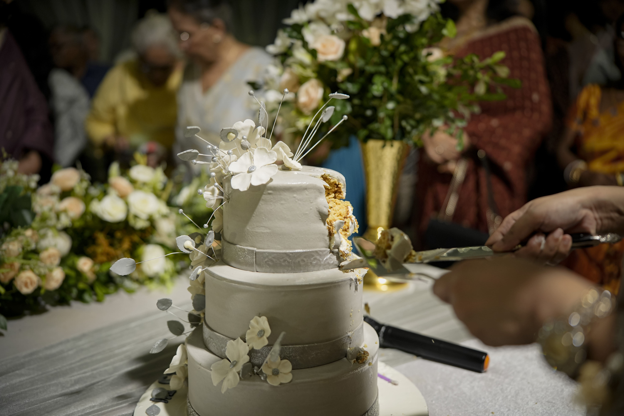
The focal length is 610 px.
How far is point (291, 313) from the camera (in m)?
0.759
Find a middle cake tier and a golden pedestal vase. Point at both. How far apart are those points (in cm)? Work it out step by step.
Middle cake tier: pixel (286, 310), depth: about 75.7 cm
Golden pedestal vase: pixel (381, 195), depth: about 128.5 cm
Gap across the image: about 23.7 cm
Depth gap = 128.5 - 75.7 = 52.8 cm
Distance = sqrt(gap across the image^2 + depth gap^2) = sqrt(23.7^2 + 52.8^2) = 57.9 cm
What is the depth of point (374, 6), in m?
1.174
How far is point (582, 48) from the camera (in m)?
1.812
